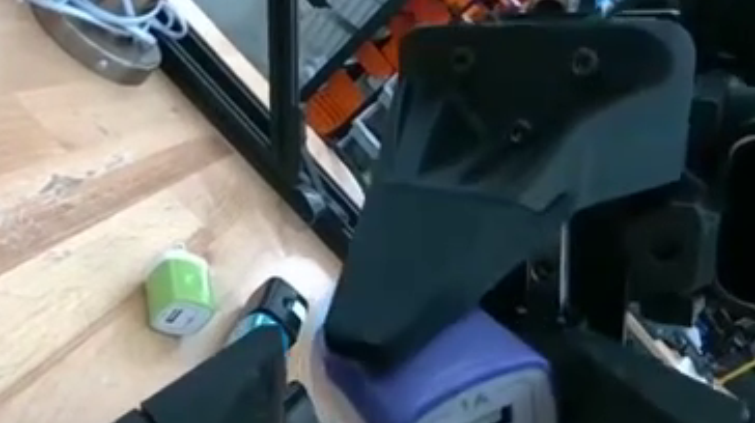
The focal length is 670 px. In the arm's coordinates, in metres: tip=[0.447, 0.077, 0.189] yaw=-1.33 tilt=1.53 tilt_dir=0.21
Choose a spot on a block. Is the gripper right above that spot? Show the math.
Block: at (451, 419)
Where the gripper would land: (416, 349)
Error right in the picture ≈ 0.003 m
Error up in the picture ≈ -0.017 m
Picture right, in the arm's axes = (cos(yaw), sin(yaw)) = (cos(-1.33), sin(-1.33)) = (0.238, -0.971)
Picture up, in the arm's axes = (-sin(yaw), cos(yaw)) = (0.971, 0.238)
Move = error right × picture right + error up × picture up = 0.003 × (0.238, -0.971) + (-0.017) × (0.971, 0.238) = (-0.016, -0.007) m
Target = tip + move = (0.447, 0.077) + (-0.016, -0.007) = (0.431, 0.070) m
Distance to move = √((-0.016)² + (-0.007)²) = 0.017 m
Lined up (within 0.02 m)? 0.017 < 0.02, so yes
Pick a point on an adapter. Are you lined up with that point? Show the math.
Adapter: at (179, 291)
Where the gripper would land: (416, 349)
Error right in the picture ≈ -0.001 m
Error up in the picture ≈ 0.211 m
Picture right, in the arm's axes = (cos(yaw), sin(yaw)) = (cos(-1.33), sin(-1.33)) = (0.238, -0.971)
Picture up, in the arm's axes = (-sin(yaw), cos(yaw)) = (0.971, 0.238)
Move = error right × picture right + error up × picture up = -0.001 × (0.238, -0.971) + 0.211 × (0.971, 0.238) = (0.205, 0.051) m
Target = tip + move = (0.447, 0.077) + (0.205, 0.051) = (0.652, 0.128) m
Distance to move = √(0.205² + 0.051²) = 0.211 m
Lined up (within 0.02 m)? 0.211 ≥ 0.02, so no
